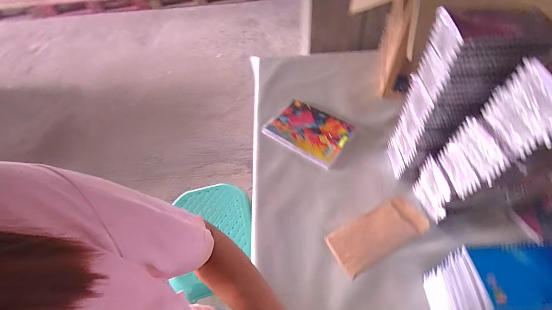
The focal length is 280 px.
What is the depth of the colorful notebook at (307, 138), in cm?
73.1
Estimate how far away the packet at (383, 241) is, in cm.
56.2
